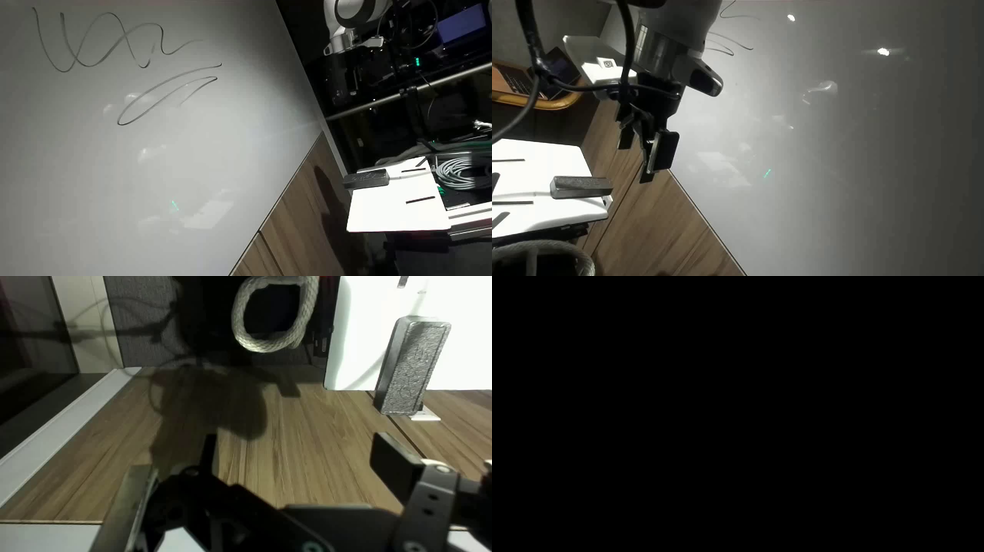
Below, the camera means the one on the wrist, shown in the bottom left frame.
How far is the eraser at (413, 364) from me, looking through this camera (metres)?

About 0.366m.

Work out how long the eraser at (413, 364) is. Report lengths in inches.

About 5.3in.

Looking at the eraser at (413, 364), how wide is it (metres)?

About 0.065m.

